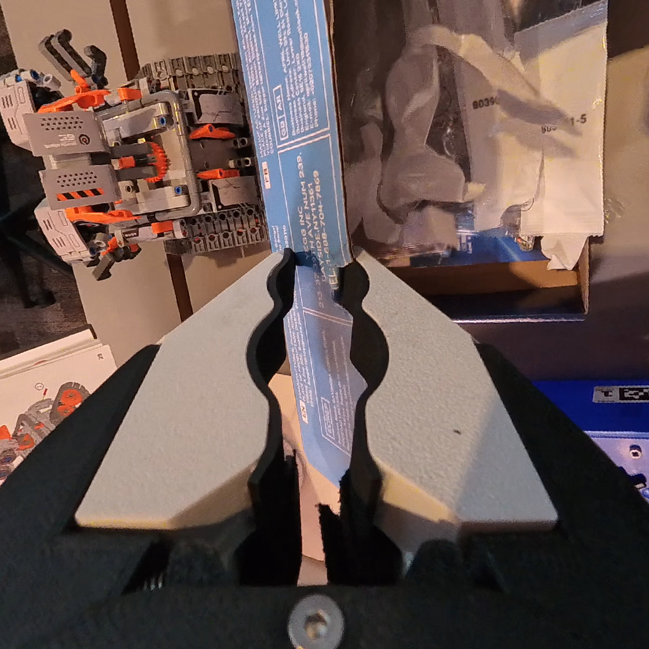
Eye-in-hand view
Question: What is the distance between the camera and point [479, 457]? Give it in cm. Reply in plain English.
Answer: Along the camera's viewing axis, point [479, 457] is 7.3 cm out.

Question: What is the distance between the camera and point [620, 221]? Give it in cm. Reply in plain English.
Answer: Along the camera's viewing axis, point [620, 221] is 32.8 cm out.

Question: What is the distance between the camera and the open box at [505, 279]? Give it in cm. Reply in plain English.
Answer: Along the camera's viewing axis, the open box at [505, 279] is 37.1 cm out.

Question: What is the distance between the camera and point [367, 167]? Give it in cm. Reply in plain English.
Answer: Along the camera's viewing axis, point [367, 167] is 29.1 cm out.

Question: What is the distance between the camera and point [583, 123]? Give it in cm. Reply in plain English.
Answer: Along the camera's viewing axis, point [583, 123] is 26.4 cm out.

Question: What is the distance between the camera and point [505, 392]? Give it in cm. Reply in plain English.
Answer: Along the camera's viewing axis, point [505, 392] is 8.4 cm out.

